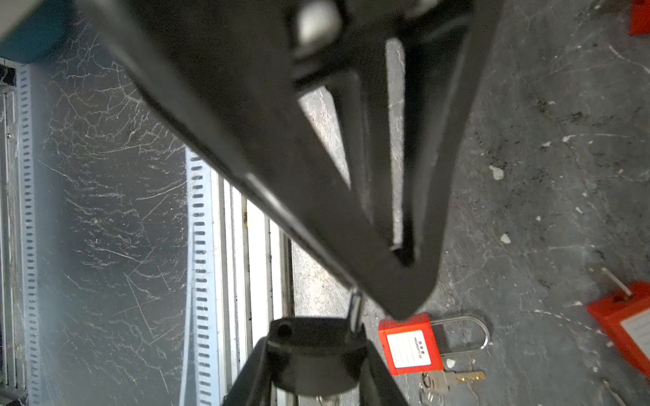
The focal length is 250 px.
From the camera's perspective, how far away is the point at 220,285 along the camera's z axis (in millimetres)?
296

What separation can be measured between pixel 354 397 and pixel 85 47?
1.887ft

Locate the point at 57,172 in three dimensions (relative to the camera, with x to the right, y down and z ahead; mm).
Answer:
(-431, -47, 388)

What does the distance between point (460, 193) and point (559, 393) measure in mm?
164

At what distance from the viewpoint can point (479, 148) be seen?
221mm

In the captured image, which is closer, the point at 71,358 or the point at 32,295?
the point at 71,358

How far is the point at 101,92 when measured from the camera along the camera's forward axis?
0.36 m

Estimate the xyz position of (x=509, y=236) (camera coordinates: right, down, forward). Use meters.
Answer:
(0.152, 0.026, 0.214)

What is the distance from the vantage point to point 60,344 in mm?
387

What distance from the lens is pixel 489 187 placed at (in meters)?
0.22

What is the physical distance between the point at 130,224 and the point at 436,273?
0.41 m

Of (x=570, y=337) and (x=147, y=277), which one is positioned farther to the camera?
(x=147, y=277)

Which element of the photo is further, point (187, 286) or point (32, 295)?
point (32, 295)

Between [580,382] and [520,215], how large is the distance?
127 millimetres

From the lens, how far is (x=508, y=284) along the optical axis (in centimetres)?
21.4

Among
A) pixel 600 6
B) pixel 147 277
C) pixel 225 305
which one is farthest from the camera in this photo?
pixel 147 277

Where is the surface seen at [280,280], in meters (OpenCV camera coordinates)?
(-0.050, 0.081, 0.277)

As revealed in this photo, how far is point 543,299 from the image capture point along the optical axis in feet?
0.68

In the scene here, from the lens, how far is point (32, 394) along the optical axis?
1.345 ft

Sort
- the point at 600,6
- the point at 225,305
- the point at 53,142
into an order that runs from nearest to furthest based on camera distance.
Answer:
the point at 600,6 < the point at 225,305 < the point at 53,142

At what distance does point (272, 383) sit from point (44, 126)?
0.57 metres

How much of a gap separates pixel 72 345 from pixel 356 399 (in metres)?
0.45

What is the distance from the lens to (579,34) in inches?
7.96
